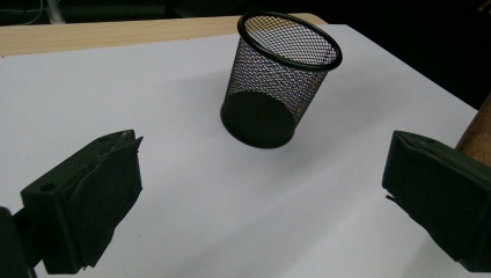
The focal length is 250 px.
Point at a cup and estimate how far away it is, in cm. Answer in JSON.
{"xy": [299, 52], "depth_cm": 24.2}
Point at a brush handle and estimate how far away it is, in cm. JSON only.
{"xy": [475, 143], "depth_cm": 12.9}
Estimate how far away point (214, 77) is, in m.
0.31
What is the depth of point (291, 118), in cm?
23.1
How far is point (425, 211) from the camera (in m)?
0.07
